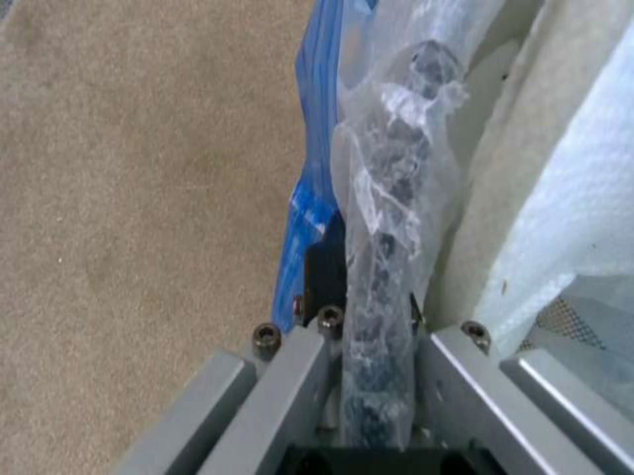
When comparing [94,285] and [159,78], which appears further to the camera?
[159,78]

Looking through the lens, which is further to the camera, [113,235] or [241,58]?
[241,58]

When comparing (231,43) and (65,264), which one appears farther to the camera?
(231,43)

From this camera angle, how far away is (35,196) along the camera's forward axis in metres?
0.377

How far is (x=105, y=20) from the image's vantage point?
0.409 meters

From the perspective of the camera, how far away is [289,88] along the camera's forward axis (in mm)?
434

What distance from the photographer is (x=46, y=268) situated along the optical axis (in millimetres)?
369

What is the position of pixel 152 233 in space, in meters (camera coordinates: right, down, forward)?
(-0.199, -0.007, 0.391)

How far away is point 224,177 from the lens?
0.411 m

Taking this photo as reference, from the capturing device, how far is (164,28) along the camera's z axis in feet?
1.374

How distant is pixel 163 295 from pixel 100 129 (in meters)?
0.175

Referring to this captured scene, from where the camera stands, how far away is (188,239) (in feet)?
1.301

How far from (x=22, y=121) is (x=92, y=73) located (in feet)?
0.296

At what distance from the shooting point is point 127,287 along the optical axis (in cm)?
38.0

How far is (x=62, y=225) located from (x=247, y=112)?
0.244 meters

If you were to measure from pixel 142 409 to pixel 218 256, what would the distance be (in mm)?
156

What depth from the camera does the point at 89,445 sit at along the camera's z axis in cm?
35.4

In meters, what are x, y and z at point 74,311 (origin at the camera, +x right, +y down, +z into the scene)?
(-0.280, 0.062, 0.368)

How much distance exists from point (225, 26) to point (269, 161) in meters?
0.152

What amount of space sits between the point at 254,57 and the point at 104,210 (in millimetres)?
239

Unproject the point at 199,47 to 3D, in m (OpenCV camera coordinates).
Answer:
(-0.154, -0.192, 0.423)
